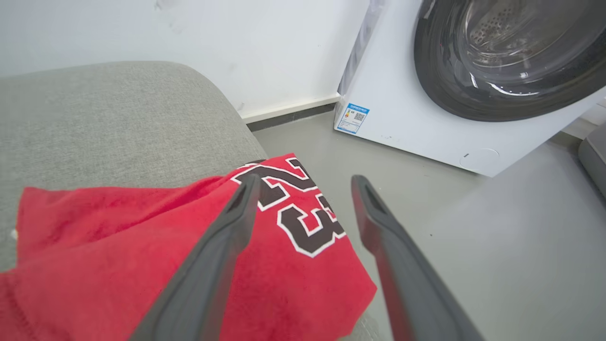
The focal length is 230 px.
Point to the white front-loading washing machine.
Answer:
[402, 119]

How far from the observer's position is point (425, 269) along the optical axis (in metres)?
0.062

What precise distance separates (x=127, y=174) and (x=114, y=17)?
345 mm

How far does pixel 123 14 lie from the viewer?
0.360 metres

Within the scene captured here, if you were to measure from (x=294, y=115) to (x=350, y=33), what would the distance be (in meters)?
0.294

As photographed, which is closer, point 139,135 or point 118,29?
point 139,135

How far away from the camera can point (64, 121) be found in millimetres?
202

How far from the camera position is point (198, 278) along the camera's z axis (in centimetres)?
6.1

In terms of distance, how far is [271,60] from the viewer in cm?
58.0

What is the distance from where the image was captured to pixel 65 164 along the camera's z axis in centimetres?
17.5

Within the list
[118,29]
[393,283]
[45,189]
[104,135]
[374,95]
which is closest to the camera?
[393,283]

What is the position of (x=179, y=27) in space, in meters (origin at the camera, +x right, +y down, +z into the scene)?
(-0.230, -0.262, 0.420)

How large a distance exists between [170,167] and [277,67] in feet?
1.593

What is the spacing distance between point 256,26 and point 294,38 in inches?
4.33

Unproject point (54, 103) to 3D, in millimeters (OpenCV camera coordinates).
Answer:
(-246, -64, 214)

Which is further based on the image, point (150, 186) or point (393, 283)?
point (150, 186)

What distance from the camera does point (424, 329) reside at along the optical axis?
51 millimetres

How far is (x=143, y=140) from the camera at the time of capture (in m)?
0.212
